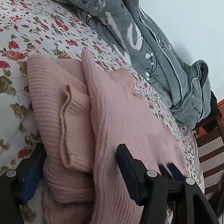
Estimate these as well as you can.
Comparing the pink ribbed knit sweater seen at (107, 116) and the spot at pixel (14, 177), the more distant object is the pink ribbed knit sweater seen at (107, 116).
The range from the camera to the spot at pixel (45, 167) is 8.5 cm.
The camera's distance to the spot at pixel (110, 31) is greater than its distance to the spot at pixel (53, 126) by 29.9 cm.
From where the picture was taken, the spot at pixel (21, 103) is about 10.0 cm away.
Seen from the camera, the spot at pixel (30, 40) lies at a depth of 14.4 cm.
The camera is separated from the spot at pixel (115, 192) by 9.0 cm.
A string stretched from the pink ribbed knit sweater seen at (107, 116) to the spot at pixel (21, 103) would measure 7.7 cm.
